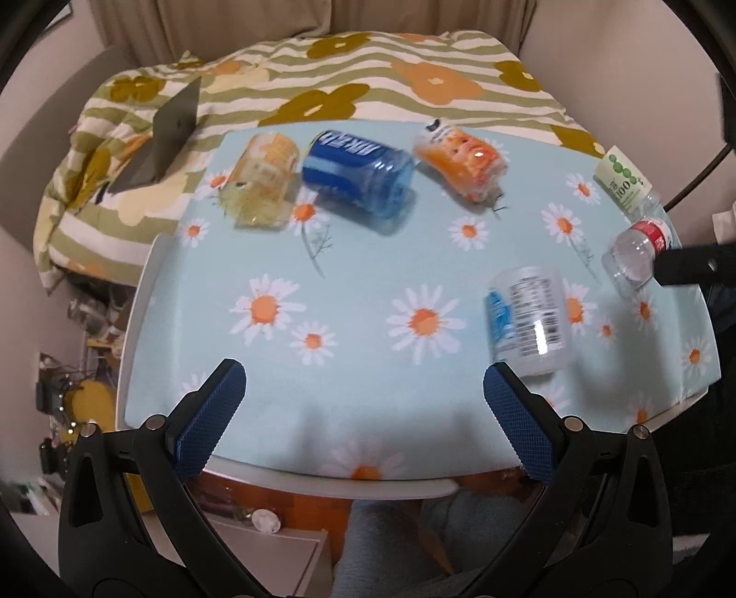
pixel of the striped flower blanket	(368, 78)
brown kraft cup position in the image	no brown kraft cup visible
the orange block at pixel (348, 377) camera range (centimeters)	not in frame
